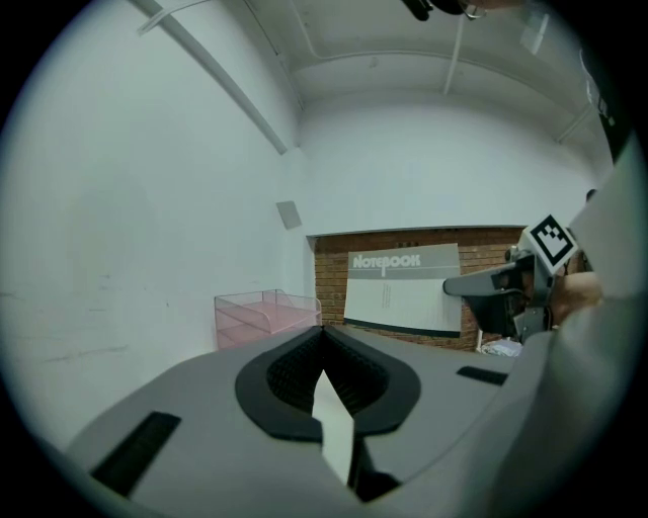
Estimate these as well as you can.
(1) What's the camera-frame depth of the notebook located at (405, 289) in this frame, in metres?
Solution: Depth: 0.222 m.
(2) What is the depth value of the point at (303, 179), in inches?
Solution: 45.0 in, roughly.
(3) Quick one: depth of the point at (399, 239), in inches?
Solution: Looks like 44.0 in.
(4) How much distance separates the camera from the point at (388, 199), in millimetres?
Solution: Looks like 1020 mm.
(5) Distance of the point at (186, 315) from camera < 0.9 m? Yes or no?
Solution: Yes
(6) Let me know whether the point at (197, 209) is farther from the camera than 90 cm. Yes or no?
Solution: No
